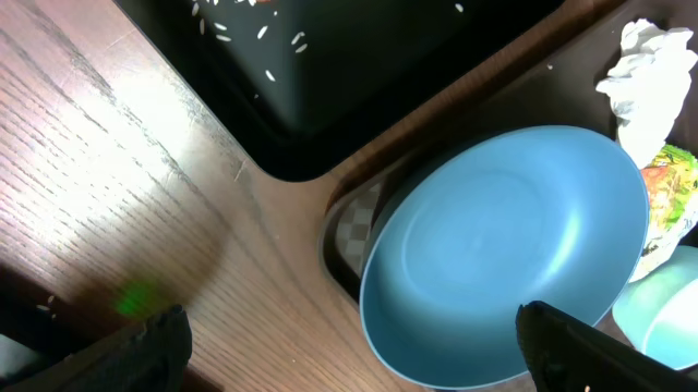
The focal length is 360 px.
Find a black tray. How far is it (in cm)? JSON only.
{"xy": [390, 49], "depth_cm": 20.0}
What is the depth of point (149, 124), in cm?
19.3
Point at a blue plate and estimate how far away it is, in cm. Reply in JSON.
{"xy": [515, 230], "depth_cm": 27.0}
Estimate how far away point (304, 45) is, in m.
0.19
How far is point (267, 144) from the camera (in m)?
0.20
